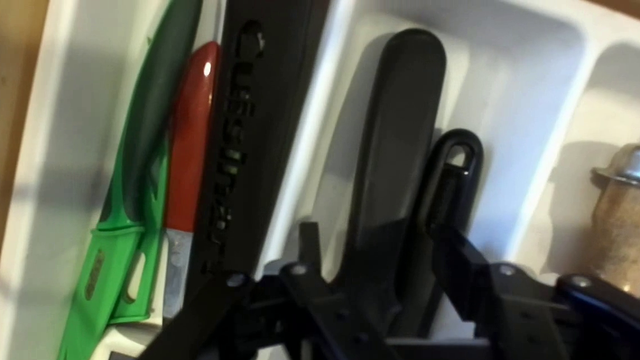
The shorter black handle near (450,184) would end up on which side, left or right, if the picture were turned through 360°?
right

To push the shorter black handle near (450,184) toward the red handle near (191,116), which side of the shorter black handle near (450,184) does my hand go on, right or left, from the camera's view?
right

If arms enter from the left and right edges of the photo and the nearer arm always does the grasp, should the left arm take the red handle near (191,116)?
yes

